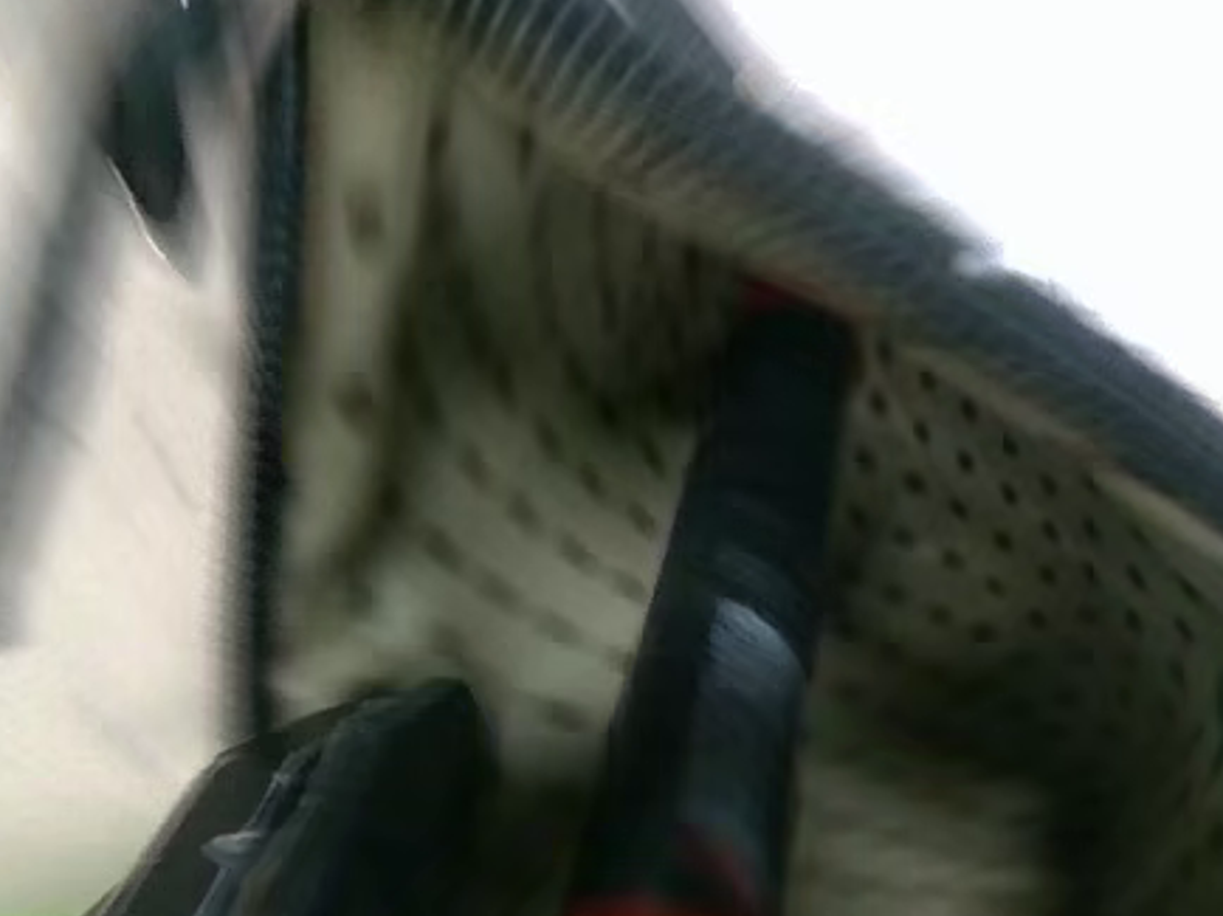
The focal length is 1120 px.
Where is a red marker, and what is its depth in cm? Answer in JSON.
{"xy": [708, 739], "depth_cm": 9.1}
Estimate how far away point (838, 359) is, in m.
0.122
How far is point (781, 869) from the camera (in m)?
0.090
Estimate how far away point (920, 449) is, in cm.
13.8
